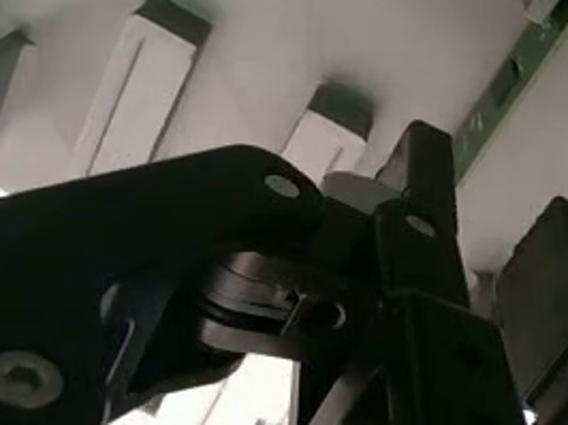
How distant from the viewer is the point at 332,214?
0.388ft

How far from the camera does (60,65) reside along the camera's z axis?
23.4 cm

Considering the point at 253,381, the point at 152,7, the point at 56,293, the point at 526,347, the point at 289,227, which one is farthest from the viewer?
the point at 253,381

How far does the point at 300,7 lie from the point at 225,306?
0.121 metres

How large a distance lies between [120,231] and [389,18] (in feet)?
0.429

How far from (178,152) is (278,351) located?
0.435ft

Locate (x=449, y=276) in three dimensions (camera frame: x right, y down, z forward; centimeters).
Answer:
(2.2, 0.8, 11.0)

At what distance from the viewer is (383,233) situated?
0.372 feet

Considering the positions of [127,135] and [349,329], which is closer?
[349,329]

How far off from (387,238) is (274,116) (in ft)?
0.390

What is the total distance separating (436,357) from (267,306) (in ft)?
0.093

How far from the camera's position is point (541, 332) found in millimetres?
130

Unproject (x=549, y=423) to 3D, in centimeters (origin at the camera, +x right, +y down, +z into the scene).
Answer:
(3.9, 3.2, 12.0)

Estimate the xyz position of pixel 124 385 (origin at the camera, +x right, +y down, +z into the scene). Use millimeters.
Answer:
(-17, 19, 95)

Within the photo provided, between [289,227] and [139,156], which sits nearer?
[289,227]

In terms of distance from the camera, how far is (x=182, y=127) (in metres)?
0.234

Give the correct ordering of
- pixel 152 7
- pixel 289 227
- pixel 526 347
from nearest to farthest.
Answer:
pixel 289 227
pixel 526 347
pixel 152 7

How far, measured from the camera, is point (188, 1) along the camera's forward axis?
21.7cm

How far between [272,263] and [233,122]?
129 mm

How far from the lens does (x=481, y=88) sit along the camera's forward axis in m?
0.212

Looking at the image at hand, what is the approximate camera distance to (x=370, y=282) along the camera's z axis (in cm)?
11.0

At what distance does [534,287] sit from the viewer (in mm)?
140

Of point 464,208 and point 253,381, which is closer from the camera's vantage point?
point 464,208
